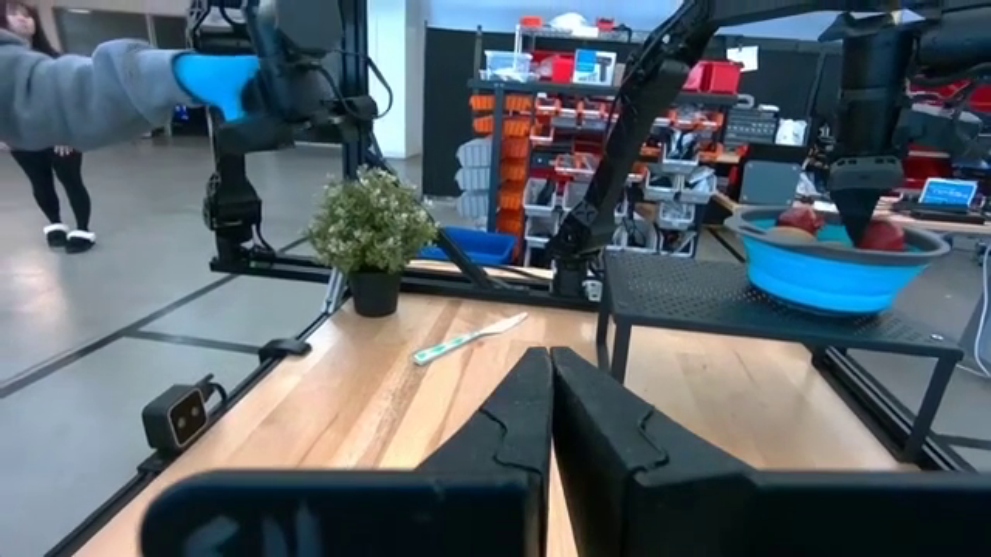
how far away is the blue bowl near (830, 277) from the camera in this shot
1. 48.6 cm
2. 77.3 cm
1
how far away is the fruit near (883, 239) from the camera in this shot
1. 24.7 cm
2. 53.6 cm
2
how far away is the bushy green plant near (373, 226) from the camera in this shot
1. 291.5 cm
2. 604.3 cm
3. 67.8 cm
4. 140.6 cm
3
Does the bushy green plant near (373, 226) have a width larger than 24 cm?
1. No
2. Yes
1
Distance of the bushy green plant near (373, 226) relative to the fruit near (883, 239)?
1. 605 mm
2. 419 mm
1
